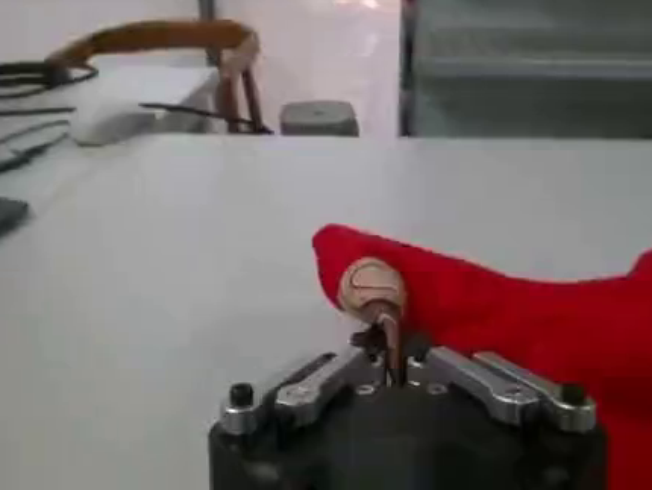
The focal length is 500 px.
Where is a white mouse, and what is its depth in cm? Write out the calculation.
Position in the image: (105, 125)
Edge pixels: (70, 135), (148, 109)
Span in the image = sqrt((148 - 70)^2 + (135 - 109)^2) = 82 px
Physical span ≈ 9.6 cm
Depth = focal length * physical span / span in the image = 500 * 9.6 / 82 = 58.5 cm
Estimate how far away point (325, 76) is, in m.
1.849
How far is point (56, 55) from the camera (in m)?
1.389
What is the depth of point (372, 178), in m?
0.509
